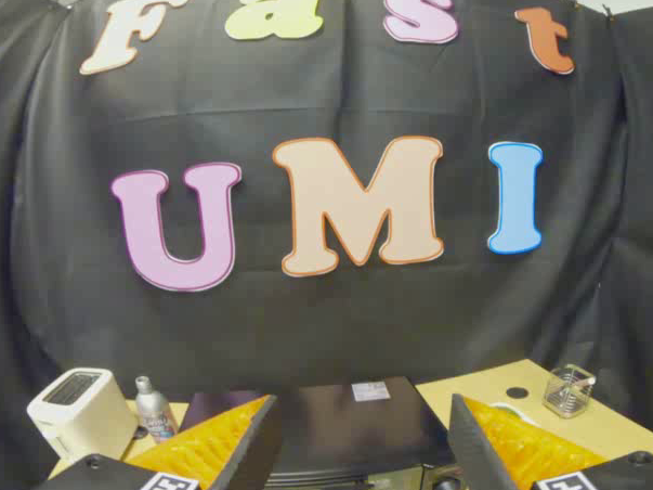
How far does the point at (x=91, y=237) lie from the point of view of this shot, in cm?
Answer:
67.9 cm
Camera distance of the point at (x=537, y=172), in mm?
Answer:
779 mm
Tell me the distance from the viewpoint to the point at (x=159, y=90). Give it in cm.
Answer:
66.4 cm
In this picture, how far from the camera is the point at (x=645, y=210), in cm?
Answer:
71.6 cm
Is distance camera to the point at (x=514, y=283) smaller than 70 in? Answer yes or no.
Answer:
yes
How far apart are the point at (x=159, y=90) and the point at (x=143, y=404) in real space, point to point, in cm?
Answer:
72.0 cm
